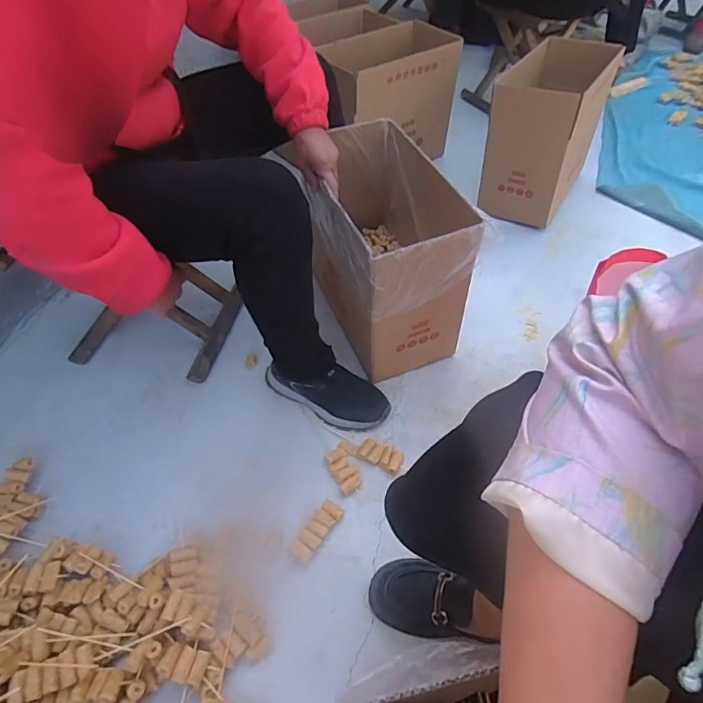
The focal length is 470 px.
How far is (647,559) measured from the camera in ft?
0.80

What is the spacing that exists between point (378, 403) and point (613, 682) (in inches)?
25.51

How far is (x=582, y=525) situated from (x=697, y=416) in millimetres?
78

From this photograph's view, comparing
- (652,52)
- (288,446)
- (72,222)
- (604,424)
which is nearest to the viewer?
(604,424)

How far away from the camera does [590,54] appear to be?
116.3 centimetres

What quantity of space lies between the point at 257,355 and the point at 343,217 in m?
0.36

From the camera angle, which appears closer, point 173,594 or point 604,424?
point 604,424

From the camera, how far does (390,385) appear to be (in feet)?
3.00

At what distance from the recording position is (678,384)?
0.744 feet

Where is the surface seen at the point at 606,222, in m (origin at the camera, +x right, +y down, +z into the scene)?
(0.677, -0.342, 1.255)

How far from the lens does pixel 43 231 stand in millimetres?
518

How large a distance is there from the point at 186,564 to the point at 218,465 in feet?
0.62

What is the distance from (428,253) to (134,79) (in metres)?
0.48

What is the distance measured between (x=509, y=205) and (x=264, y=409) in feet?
2.71

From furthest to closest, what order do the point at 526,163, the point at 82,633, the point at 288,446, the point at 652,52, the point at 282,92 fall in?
1. the point at 652,52
2. the point at 526,163
3. the point at 288,446
4. the point at 282,92
5. the point at 82,633

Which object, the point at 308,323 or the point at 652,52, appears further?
the point at 652,52

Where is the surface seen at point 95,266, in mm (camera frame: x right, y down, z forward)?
(-307, -102, 566)

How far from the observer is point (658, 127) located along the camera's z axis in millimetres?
1605

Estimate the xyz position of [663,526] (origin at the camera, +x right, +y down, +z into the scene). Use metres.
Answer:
(0.163, 0.092, 0.247)

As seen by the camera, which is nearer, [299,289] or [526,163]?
[299,289]

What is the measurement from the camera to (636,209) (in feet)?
4.21

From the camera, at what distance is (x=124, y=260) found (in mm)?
585

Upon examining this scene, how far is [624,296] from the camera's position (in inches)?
10.57
